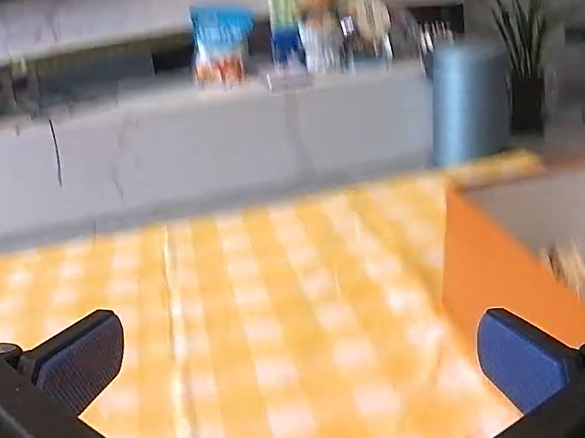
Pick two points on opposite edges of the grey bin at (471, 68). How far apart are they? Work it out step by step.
True span: about 23.6 cm
Edge pixels: (432, 104), (510, 101)
Span in pixels = sqrt((510 - 432)^2 + (104 - 101)^2) = 78 px
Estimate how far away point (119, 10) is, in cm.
166.9
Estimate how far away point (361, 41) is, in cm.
182.1
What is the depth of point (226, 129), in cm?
163.2
